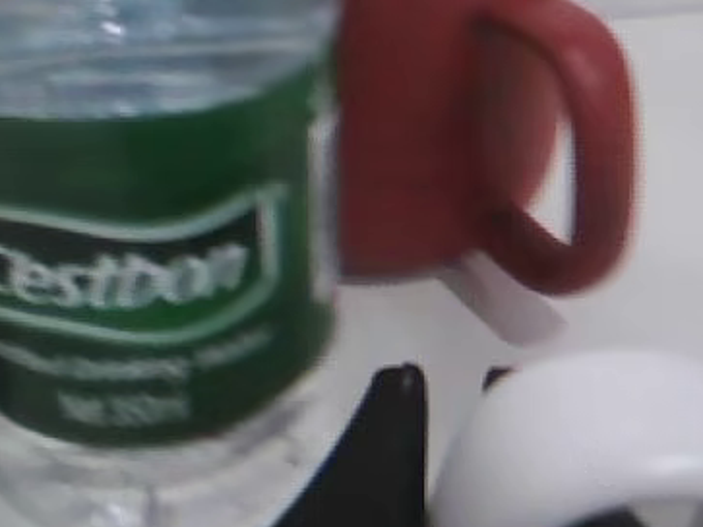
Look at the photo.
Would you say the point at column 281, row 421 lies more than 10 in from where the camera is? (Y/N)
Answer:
N.
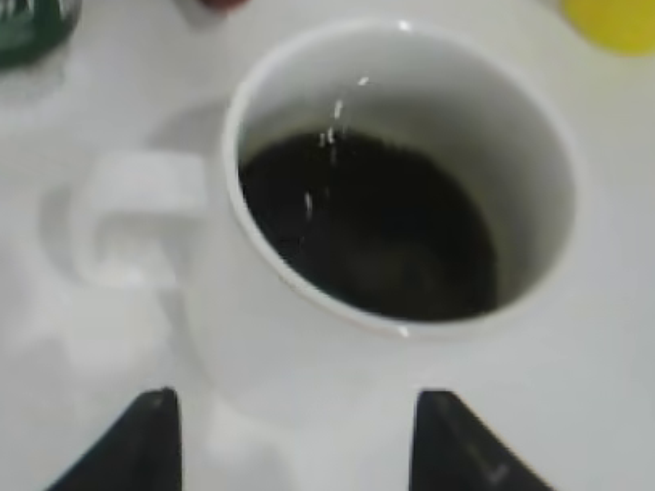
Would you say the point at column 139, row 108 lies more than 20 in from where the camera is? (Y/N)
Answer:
N.
